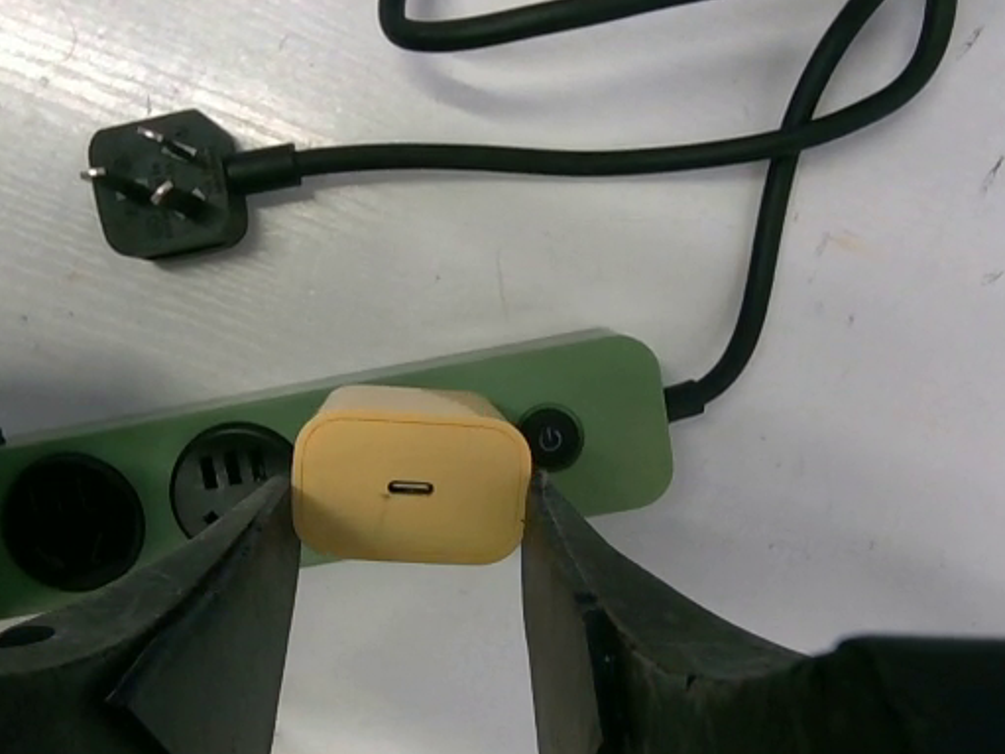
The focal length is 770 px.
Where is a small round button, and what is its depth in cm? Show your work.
Location: (553, 434)
Opposite edges: (541, 408), (567, 467)
Apparent size = √((567 − 541)² + (467 − 408)²) = 64 px
Real size ≈ 1.7 cm
Distance from the camera = focal length × real size ÷ apparent size = 770 × 1.7 ÷ 64 = 20.5 cm
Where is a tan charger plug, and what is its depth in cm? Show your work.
Location: (413, 475)
Opposite edges: (293, 467), (527, 483)
Apparent size = √((527 − 293)² + (483 − 467)²) = 235 px
Real size ≈ 4.2 cm
Distance from the camera = focal length × real size ÷ apparent size = 770 × 4.2 ÷ 235 = 13.8 cm
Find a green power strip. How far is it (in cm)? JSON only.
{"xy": [602, 375], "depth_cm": 19.7}
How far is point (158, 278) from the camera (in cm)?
21.9
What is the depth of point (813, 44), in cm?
21.1
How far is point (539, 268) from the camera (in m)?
0.220
